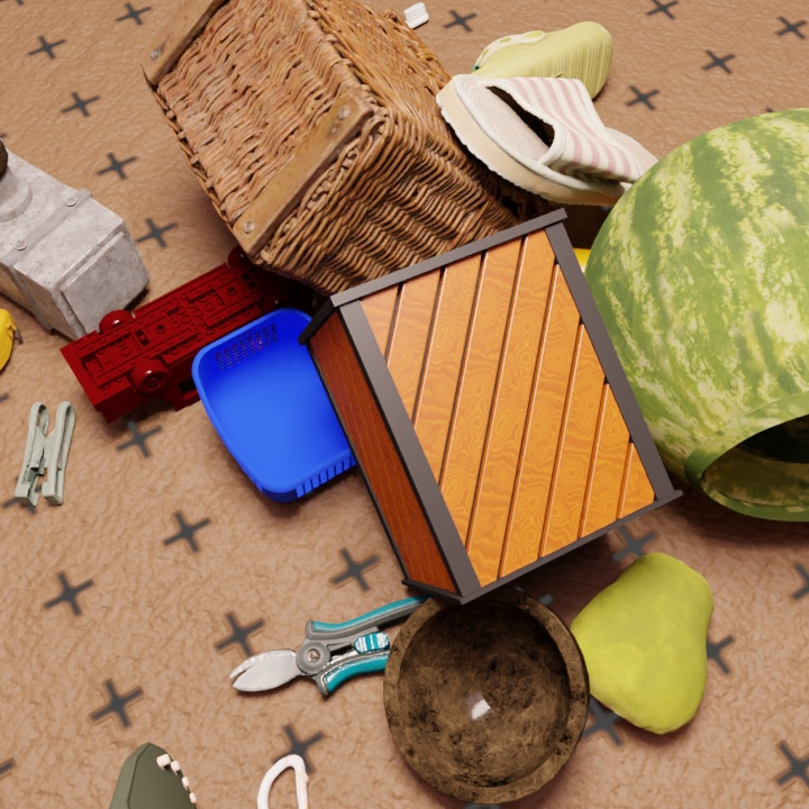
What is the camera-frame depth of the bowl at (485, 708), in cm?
60.7
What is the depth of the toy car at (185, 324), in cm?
73.4
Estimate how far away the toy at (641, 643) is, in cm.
63.1
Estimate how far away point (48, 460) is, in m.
0.70
